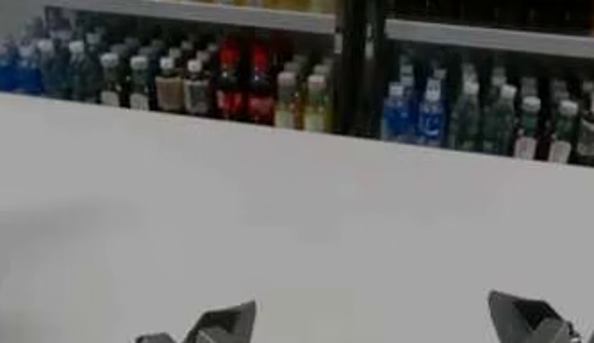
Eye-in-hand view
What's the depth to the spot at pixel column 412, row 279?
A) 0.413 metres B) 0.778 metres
A
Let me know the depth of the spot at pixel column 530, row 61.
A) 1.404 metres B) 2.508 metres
A
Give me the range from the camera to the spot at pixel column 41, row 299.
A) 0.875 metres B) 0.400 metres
B
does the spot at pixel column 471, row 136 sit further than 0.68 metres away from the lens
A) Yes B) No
A
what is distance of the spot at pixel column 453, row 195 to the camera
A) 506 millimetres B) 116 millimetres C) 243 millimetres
A
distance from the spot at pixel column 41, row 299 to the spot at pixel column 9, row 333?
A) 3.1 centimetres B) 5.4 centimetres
A
